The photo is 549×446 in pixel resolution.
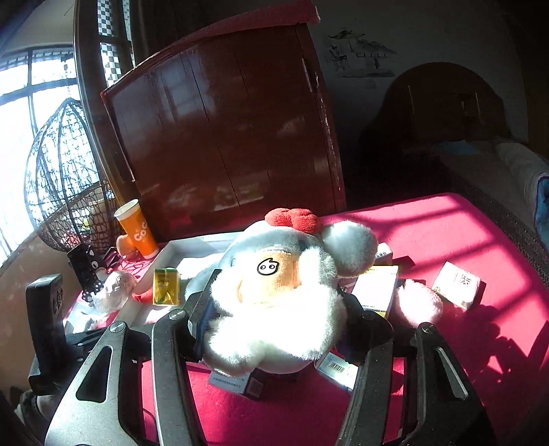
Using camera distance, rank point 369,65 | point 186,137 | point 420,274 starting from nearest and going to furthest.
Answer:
point 420,274, point 186,137, point 369,65

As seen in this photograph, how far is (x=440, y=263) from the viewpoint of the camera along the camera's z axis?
0.897 ft

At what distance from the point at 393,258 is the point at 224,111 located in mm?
448

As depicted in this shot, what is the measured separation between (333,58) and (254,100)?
4.801ft

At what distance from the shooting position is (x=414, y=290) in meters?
0.219

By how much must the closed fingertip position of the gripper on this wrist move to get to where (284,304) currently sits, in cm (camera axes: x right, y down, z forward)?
(0.4, -0.4, -4.9)

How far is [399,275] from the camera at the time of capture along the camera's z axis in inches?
11.58

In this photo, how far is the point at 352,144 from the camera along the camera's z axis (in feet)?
5.252

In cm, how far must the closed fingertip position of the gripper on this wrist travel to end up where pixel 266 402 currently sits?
19.4

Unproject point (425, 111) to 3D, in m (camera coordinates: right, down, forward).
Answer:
(1.256, -0.918, 1.201)

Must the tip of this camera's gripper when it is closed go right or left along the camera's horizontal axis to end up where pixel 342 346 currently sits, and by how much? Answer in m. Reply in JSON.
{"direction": "right", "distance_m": 0.027}

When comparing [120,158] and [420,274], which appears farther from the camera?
[120,158]

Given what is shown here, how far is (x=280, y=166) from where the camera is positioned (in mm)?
462

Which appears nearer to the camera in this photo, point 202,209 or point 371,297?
point 371,297

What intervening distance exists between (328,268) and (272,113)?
0.396 metres

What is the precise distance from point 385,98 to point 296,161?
61.75 inches

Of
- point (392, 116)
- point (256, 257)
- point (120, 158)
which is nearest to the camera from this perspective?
point (256, 257)

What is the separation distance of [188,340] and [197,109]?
18.48 inches

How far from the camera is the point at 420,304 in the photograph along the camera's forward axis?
0.200m

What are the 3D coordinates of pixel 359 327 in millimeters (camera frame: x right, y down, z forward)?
(35, 42, 73)

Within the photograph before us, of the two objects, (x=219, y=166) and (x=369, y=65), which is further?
(x=369, y=65)

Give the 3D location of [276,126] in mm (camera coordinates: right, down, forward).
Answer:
(9, -205, 414)

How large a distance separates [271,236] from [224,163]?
0.406 metres

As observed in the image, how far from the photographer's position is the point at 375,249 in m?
0.106

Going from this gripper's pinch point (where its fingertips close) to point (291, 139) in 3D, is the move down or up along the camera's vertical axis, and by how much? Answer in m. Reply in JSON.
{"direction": "up", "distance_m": 0.216}

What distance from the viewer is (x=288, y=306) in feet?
0.261

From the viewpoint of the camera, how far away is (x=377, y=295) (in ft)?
0.747
